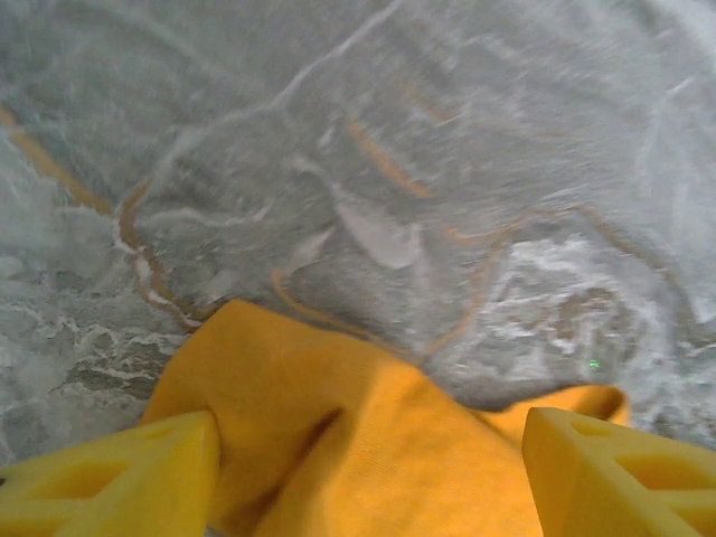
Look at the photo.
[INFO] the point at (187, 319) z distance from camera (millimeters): 98
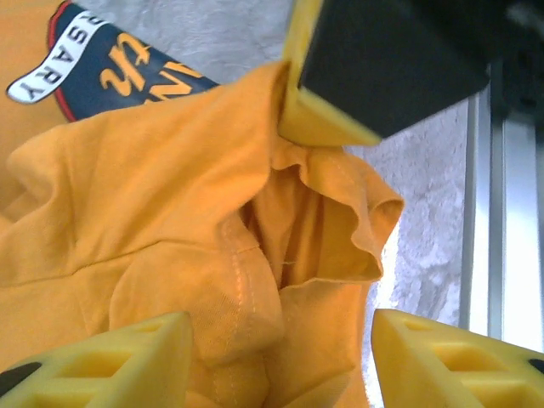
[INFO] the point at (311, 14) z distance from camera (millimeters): 97
